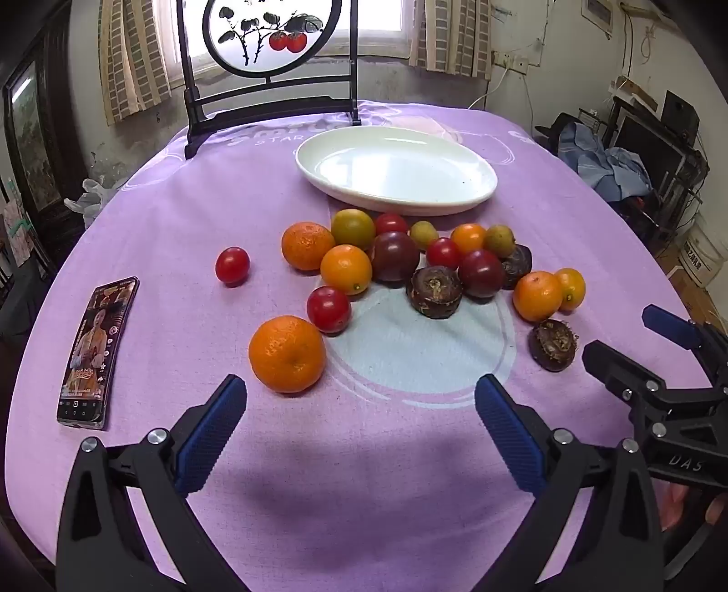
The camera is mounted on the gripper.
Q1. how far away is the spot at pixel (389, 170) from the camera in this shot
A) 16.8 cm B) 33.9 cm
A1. B) 33.9 cm

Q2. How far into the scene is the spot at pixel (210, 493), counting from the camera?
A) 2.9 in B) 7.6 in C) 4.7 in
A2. C) 4.7 in

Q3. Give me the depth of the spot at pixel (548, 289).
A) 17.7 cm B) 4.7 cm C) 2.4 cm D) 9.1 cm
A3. A) 17.7 cm

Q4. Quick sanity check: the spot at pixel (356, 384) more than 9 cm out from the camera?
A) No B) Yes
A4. B) Yes

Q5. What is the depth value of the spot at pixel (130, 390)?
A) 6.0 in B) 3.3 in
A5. A) 6.0 in

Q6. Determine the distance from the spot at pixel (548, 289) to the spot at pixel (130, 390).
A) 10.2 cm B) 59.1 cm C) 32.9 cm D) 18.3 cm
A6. C) 32.9 cm

